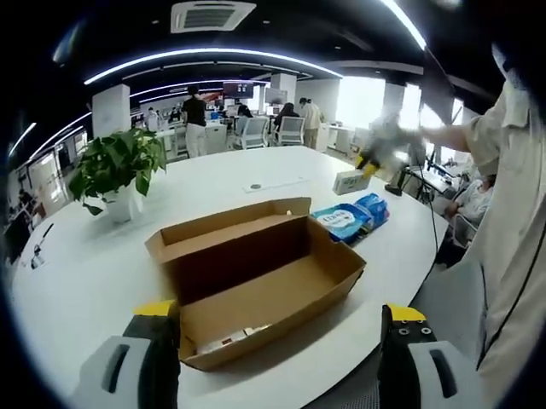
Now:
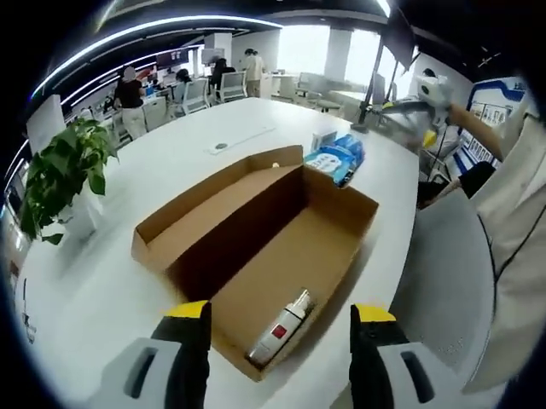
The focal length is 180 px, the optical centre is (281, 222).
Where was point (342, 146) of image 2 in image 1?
[362, 205]
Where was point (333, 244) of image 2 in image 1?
[317, 293]
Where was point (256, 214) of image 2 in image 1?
[252, 248]
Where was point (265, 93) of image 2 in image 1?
[321, 143]
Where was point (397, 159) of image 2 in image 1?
[423, 224]
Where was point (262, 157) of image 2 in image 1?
[280, 203]
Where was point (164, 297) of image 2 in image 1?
[161, 287]
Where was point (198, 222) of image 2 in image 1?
[205, 241]
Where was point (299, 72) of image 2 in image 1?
[354, 127]
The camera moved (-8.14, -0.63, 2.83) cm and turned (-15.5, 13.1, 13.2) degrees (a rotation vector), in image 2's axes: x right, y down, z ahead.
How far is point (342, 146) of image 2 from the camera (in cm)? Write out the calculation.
In image 1: (362, 205)
Lens distortion: too large to triangulate
Estimated depth ≈ 46.9 cm
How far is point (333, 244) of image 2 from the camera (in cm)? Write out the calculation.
In image 1: (317, 293)
Lens distortion: too large to triangulate
Estimated depth ≈ 31.1 cm
